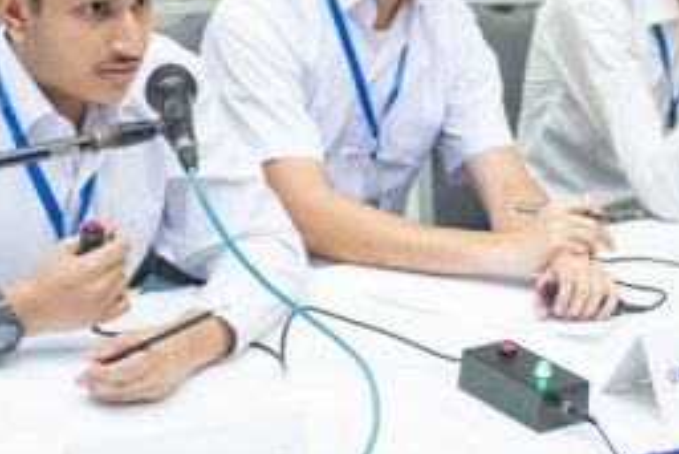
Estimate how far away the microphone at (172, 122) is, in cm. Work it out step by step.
Edge pixels: (183, 65), (183, 169)
Physical size parallel to the image plane ≈ 10.3 cm
Size in pixels = 169 − 65 = 104 px
Focal length ≈ 1380 px
Distance from the camera = focal length × physical size / size in pixels = 1380 × 10.3 / 104 = 136.7 cm
